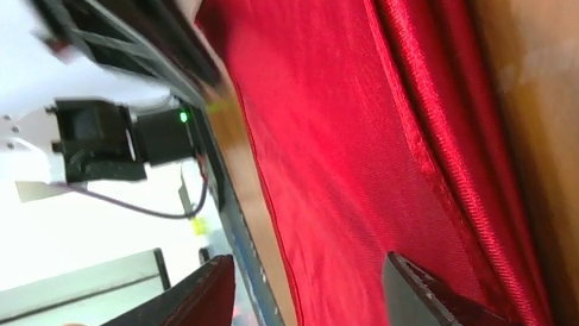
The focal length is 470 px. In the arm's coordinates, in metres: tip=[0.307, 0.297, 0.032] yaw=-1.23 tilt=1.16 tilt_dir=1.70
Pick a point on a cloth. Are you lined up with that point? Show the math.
Cloth: pixel (334, 16)
Spot straight below the gripper: (380, 240)
Error right in the picture ≈ -0.037 m
Error up in the picture ≈ 0.063 m
Picture right, in the arm's axes = (cos(yaw), sin(yaw)) = (cos(-1.23), sin(-1.23)) = (0.334, -0.942)
Picture up, in the arm's axes = (-sin(yaw), cos(yaw)) = (0.942, 0.334)
Move = error right × picture right + error up × picture up = -0.037 × (0.334, -0.942) + 0.063 × (0.942, 0.334) = (0.047, 0.056) m
Goal = tip + move = (0.307, 0.297) + (0.047, 0.056) = (0.354, 0.353) m
Length of the move = √(0.047² + 0.056²) = 0.073 m
Lined up (within 0.02 m)? 0.073 ≥ 0.02, so no
